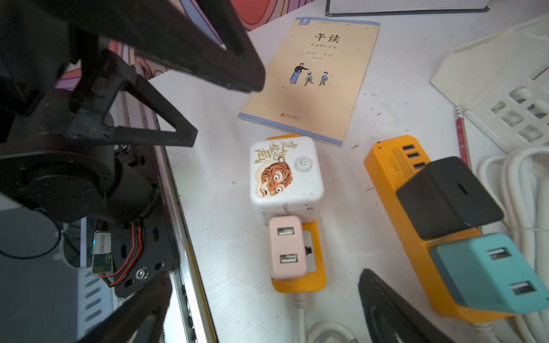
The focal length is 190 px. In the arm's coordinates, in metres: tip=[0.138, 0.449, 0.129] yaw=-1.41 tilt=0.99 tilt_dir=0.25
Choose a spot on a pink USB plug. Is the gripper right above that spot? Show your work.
Pink USB plug: at (288, 248)
Spot straight below the gripper: (278, 284)
Offset right in the image ≈ 0.009 m
Offset up in the image ≈ 0.021 m
Image right, in the arm's axes = (cos(yaw), sin(yaw)) = (cos(-1.41), sin(-1.41)) = (0.160, -0.987)
Image up, in the arm's axes = (-sin(yaw), cos(yaw)) = (0.987, 0.160)
Move = offset right × image right + offset up × image up = 0.009 × (0.160, -0.987) + 0.021 × (0.987, 0.160) = (0.022, -0.006) m
New position = tip + move = (0.138, 0.449) + (0.022, -0.006) = (0.160, 0.443) m
Distance to move = √(0.022² + (-0.006)²) = 0.023 m
Lined up (within 0.02 m)? 0.023 ≥ 0.02, so no
